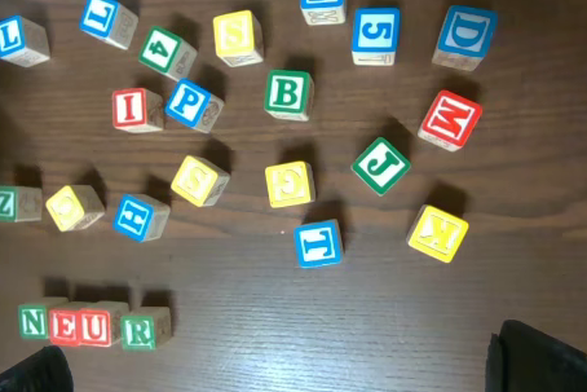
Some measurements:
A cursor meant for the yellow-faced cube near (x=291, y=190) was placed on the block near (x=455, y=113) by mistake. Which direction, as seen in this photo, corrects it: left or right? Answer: left
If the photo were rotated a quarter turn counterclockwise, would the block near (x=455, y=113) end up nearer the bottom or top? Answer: top
